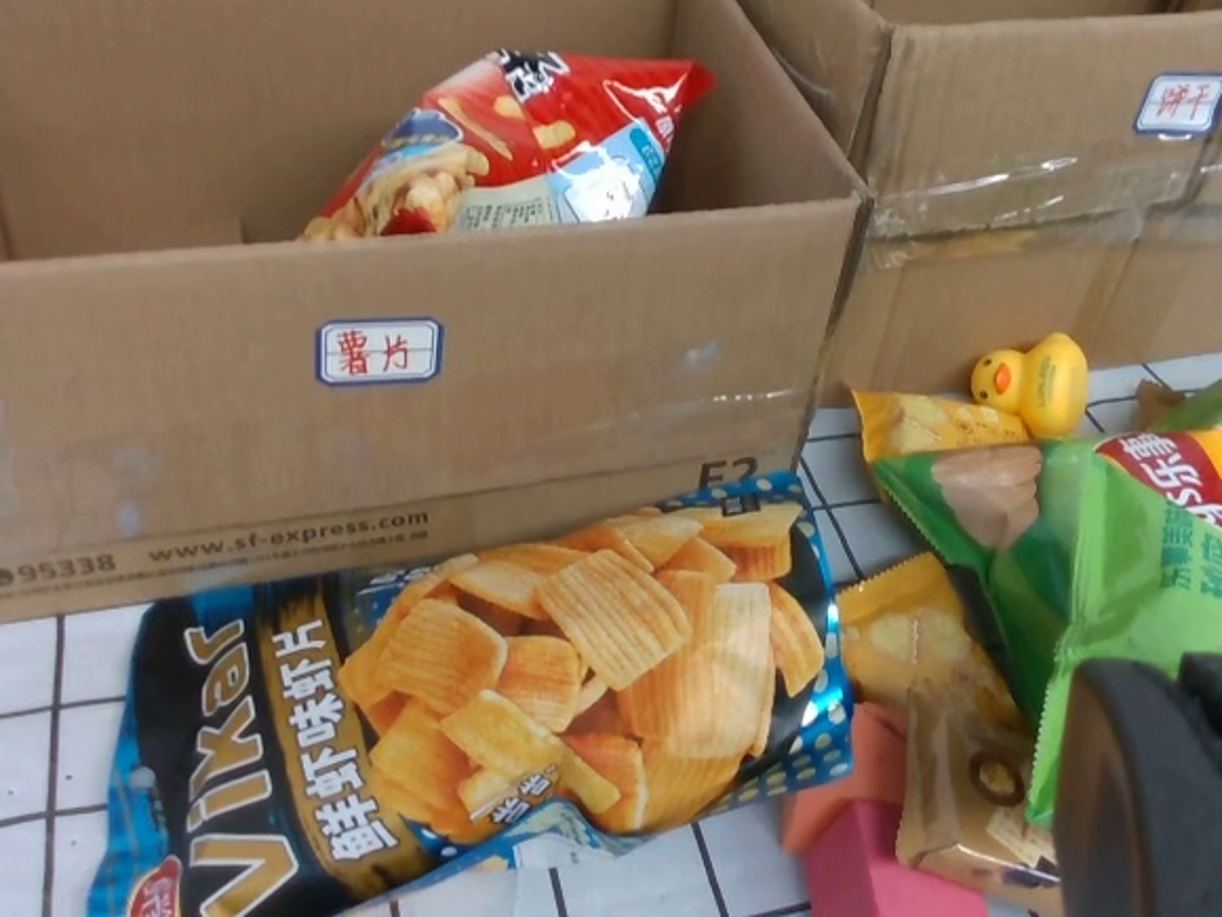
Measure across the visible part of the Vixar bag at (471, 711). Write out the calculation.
Actual span ≈ 23.3 cm
Edges: (110, 786), (836, 636)
Span in pixels = √((836 - 110)² + (786 - 636)²) = 741 px
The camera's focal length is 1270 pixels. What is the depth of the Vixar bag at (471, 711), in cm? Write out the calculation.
Depth = focal length · actual span / span in pixels = 1270 · 23.3 / 741 = 39.9 cm
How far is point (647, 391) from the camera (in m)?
0.454
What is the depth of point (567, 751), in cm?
36.1
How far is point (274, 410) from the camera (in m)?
0.409
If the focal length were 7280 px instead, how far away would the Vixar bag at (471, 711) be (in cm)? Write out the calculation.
Depth = focal length · actual span / span in pixels = 7280 · 23.3 / 741 = 228.9 cm
